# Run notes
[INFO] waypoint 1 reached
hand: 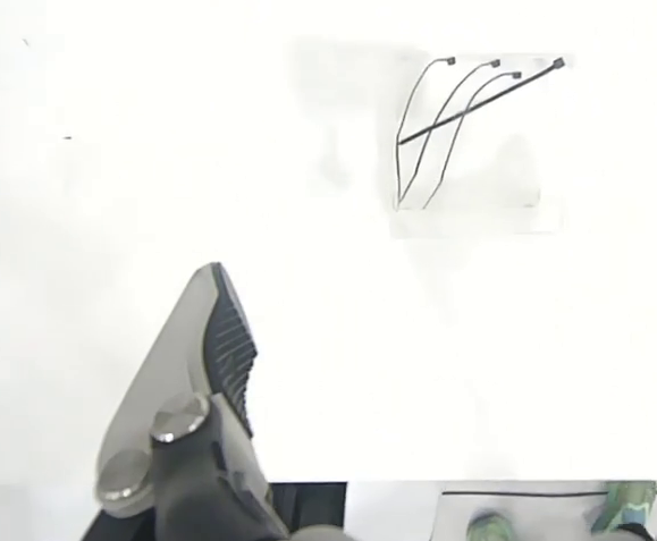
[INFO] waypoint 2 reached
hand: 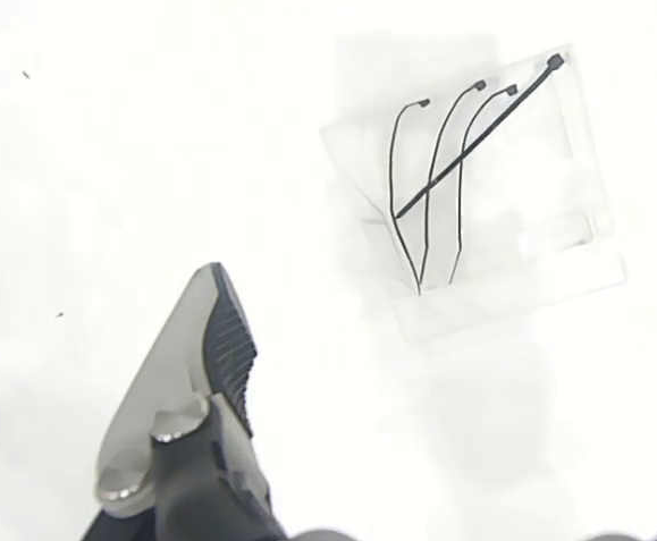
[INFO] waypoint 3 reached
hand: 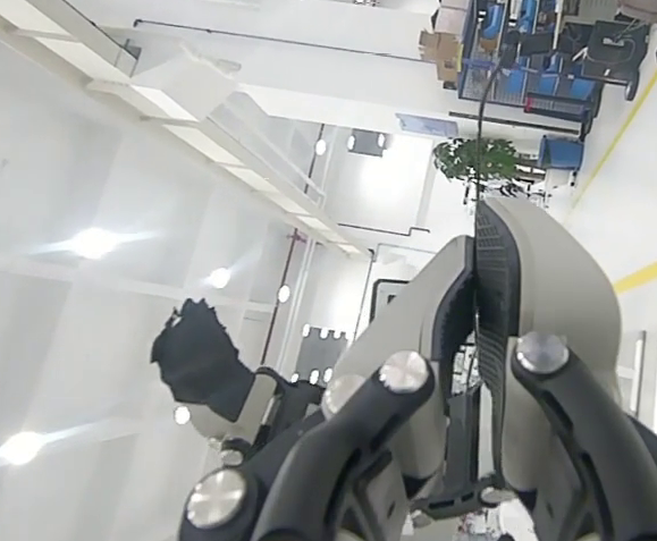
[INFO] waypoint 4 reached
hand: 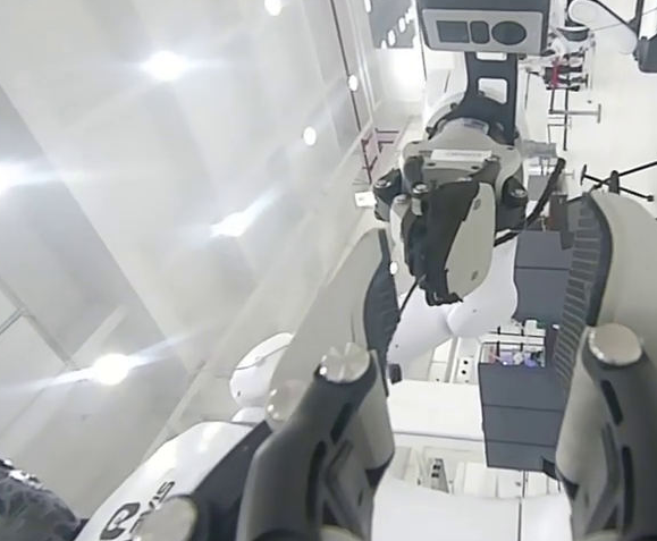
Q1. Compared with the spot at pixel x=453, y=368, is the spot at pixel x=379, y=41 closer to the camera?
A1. no

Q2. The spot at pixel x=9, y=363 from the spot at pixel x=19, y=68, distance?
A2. 199.8cm

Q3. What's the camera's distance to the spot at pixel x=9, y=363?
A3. 430.2cm

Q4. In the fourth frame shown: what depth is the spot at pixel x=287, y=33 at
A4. 661.5cm

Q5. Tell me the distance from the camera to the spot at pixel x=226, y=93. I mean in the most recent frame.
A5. 583.5cm

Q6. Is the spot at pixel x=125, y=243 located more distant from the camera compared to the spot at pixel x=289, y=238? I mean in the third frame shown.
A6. no

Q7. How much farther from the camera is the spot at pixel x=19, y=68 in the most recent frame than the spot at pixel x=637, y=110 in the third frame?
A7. 84.2cm

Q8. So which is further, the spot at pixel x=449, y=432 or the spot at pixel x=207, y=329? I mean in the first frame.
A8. the spot at pixel x=449, y=432

